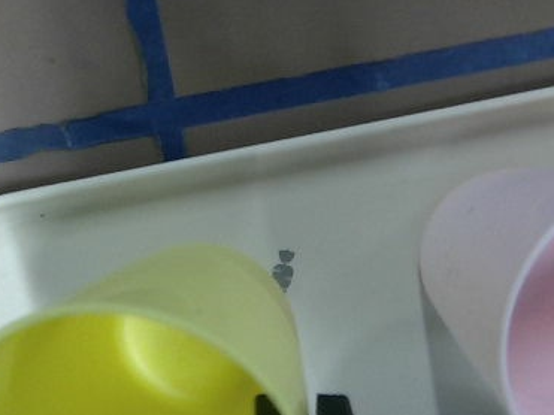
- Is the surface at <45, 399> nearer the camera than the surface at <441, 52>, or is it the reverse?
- the surface at <45, 399>
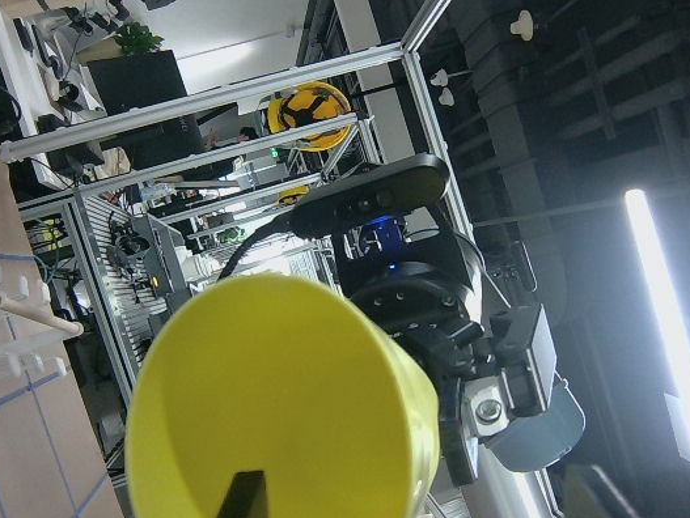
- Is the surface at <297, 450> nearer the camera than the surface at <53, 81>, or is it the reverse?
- the surface at <297, 450>
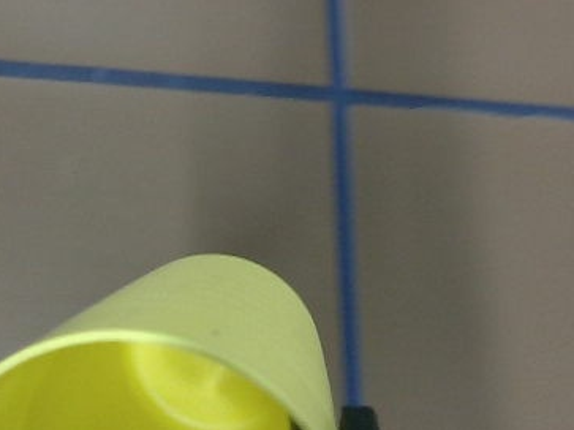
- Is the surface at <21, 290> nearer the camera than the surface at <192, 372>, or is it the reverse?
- the surface at <192, 372>
